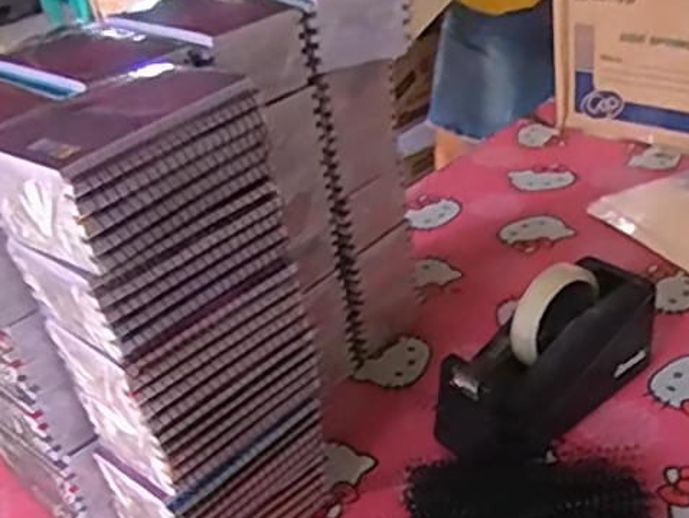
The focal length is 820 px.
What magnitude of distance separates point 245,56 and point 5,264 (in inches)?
8.54

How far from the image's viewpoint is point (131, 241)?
0.434 meters

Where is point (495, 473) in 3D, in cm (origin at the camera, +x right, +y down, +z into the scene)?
(11.1, 15.9, 58.4)

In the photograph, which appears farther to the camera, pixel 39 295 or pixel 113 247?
pixel 39 295

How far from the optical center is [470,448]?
2.028ft

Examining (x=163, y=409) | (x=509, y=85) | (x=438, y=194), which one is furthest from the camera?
(x=509, y=85)

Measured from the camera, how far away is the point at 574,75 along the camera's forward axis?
1190mm

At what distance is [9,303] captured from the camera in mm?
505

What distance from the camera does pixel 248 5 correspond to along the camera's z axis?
2.370ft

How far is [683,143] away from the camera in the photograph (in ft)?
3.592

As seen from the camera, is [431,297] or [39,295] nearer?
[39,295]

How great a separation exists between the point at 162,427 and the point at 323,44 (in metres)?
0.321

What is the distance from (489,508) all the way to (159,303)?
275 mm

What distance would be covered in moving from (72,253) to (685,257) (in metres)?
0.815

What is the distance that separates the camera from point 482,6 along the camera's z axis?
1838 mm

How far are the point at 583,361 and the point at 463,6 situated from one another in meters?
1.401

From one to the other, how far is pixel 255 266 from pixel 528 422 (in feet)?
0.865

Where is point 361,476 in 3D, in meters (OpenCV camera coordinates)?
(0.014, 0.180, 0.661)

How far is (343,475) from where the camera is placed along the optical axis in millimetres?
660

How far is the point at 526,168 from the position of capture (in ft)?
3.639

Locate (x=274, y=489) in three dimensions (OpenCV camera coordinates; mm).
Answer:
(-51, 170, 590)

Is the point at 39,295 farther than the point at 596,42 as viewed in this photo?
No

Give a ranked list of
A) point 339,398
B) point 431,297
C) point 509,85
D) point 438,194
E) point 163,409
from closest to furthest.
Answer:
point 163,409
point 339,398
point 431,297
point 438,194
point 509,85
